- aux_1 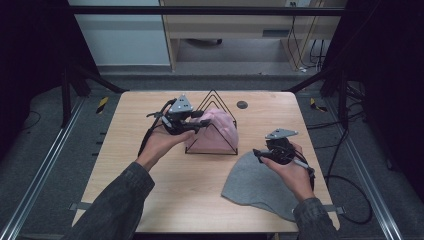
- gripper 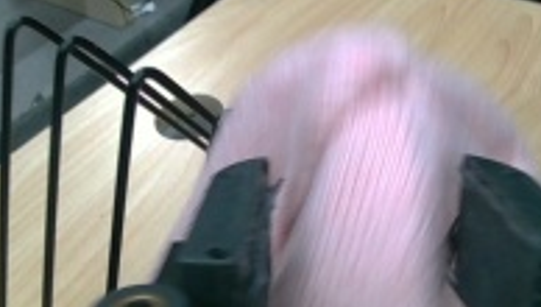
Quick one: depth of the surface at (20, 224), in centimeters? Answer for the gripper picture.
37.6 cm

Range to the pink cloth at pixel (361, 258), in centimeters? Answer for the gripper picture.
9.2 cm

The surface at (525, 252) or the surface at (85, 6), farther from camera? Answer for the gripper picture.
the surface at (85, 6)

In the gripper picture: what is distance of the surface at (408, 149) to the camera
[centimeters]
10.0 cm

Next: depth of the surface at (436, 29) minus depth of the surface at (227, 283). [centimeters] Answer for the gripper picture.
39.9 cm

